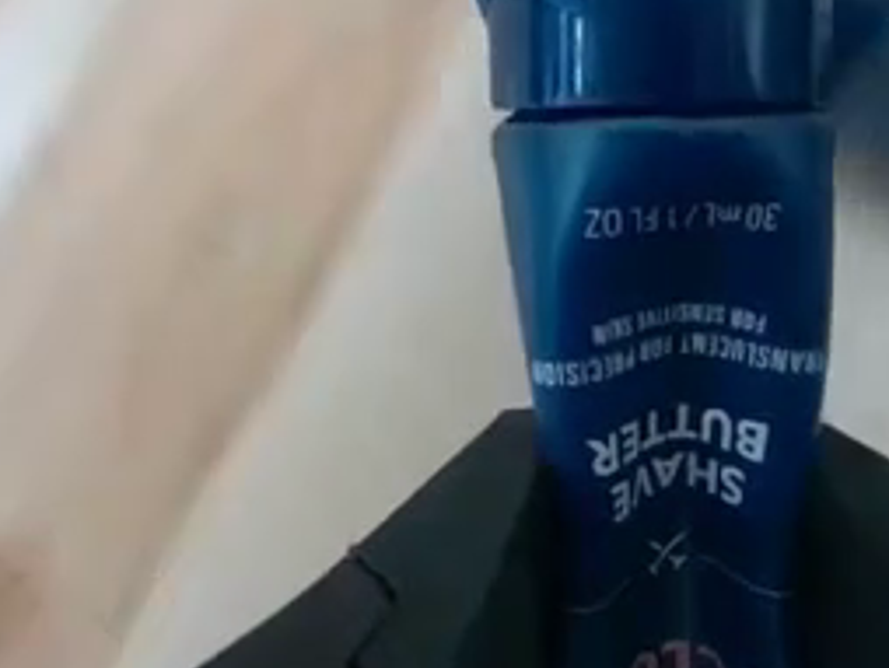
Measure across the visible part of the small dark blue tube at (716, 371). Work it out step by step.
Actual span ≈ 2.3 cm
Edge pixels: (529, 378), (823, 368)
Apparent span = √((823 − 529)² + (378 − 368)²) = 294 px
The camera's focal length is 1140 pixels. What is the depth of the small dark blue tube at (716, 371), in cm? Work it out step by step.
Distance from the camera = focal length × actual span / apparent span = 1140 × 2.3 / 294 = 8.9 cm
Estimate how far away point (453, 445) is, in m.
0.149
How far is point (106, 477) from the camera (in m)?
0.147
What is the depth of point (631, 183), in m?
0.086
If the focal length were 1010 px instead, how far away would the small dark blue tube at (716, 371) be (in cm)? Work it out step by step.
Distance from the camera = focal length × actual span / apparent span = 1010 × 2.3 / 294 = 7.9 cm
